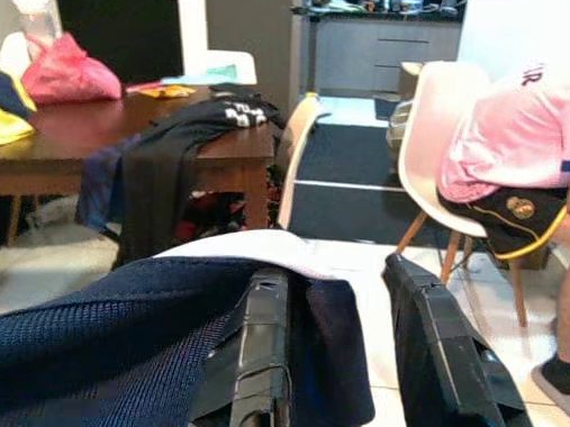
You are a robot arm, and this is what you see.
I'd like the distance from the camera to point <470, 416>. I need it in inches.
2.4 inches
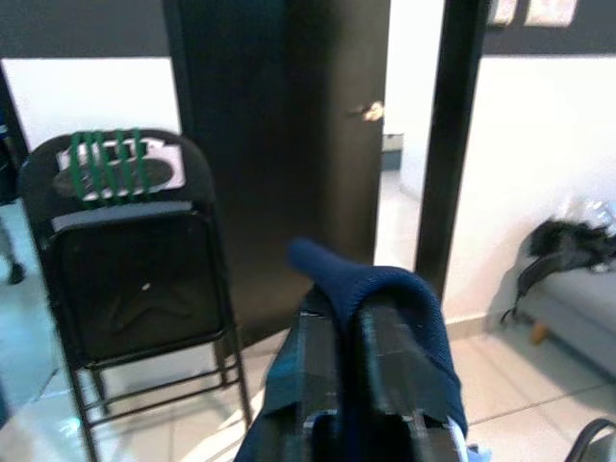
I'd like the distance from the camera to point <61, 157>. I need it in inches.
32.2 inches
